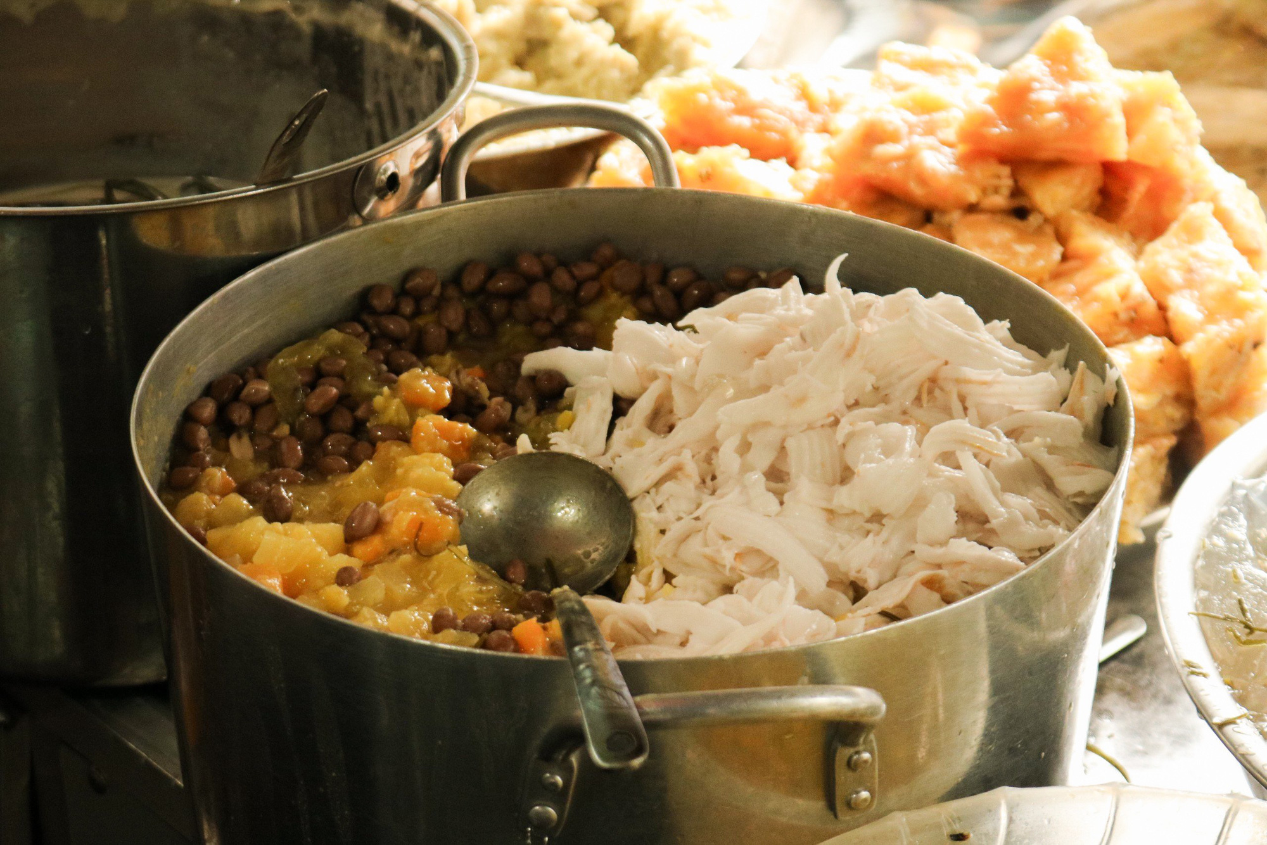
What's the distance from my viewpoint to the pot rim @ column 714, row 195? In inches, please. Answer in a sentence.

The pot rim @ column 714, row 195 sits 28.6 inches from the camera.

How long is the pot rim @ column 714, row 195, measured along its longest visible side? In inches, please. Answer in a sentence.

The physical length of the pot rim @ column 714, row 195 comes to roughly 13.8 inches.

